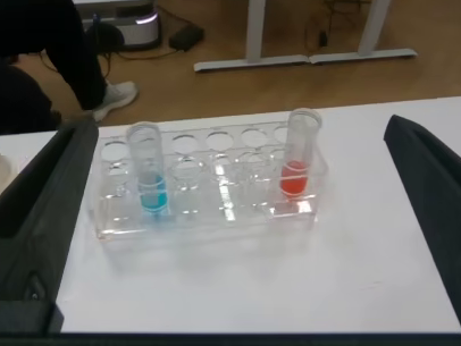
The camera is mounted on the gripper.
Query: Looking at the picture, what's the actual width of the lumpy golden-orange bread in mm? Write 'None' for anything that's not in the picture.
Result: None
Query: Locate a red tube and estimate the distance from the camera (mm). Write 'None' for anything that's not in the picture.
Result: column 298, row 159, 353 mm
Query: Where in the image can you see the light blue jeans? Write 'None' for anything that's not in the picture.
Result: None
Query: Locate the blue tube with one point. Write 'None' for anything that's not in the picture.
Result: column 149, row 169
